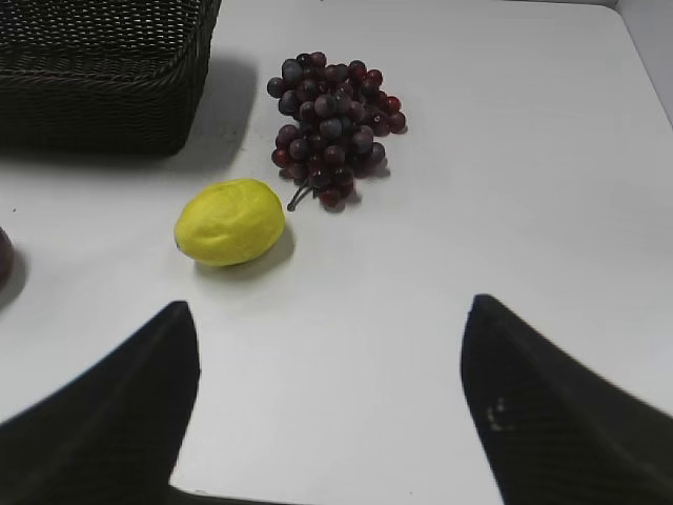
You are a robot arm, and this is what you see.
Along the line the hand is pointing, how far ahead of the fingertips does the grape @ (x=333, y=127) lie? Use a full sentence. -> The remaining forward travel before the fingers are even with the grape @ (x=333, y=127) is 31.6 cm.
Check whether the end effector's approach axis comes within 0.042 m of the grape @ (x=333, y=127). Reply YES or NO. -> YES.
